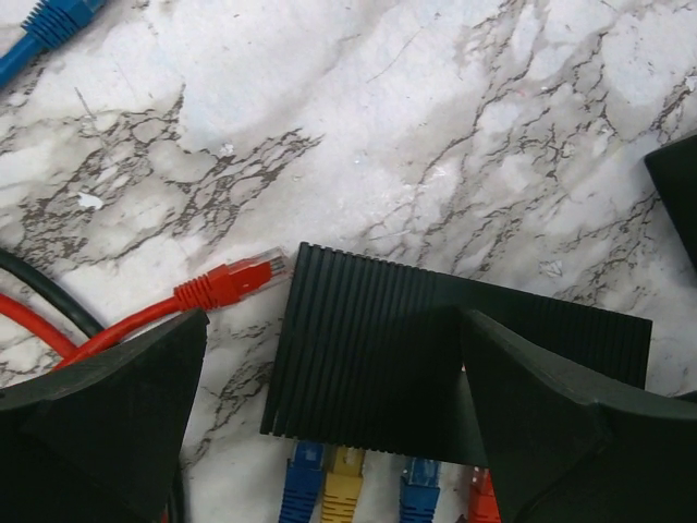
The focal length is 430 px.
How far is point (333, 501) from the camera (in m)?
0.15
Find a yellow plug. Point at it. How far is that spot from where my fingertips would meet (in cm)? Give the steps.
Where the fingertips would meet: pixel (332, 321), depth: about 14.9 cm
Yellow plug: pixel (342, 484), depth: about 15.5 cm
Forward = object depth - fingertip depth = 15.5 - 14.9 = 0.6 cm
Right of the fingertips: about 0.3 cm
Down from the fingertips: about 6.0 cm
Distance = sqrt(forward^2 + right^2 + down^2) = sqrt(0.6^2 + 0.3^2 + 6.0^2) = 6.0 cm
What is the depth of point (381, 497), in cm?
17.0
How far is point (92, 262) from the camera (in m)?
0.16
